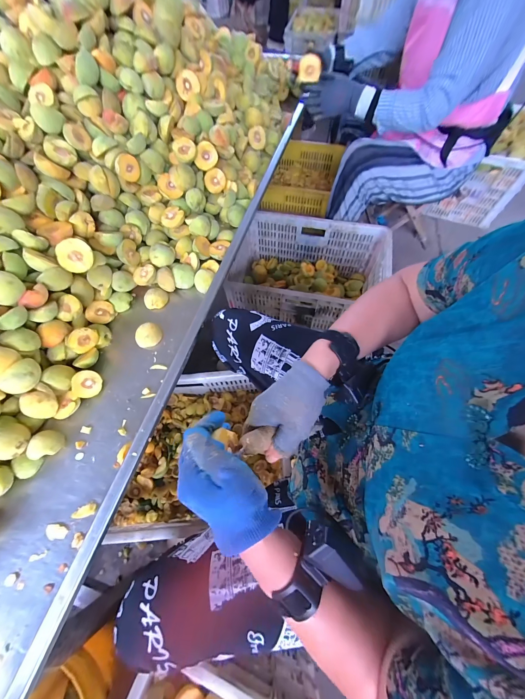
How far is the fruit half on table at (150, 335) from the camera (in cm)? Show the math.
Edges: (134, 335), (162, 335)
True size ≈ 6.3 cm
Size in pixels = 162 - 134 = 28 px
Focal length ≈ 260 px
Distance = focal length · true size / size in pixels = 260 · 6.3 / 28 = 58.5 cm
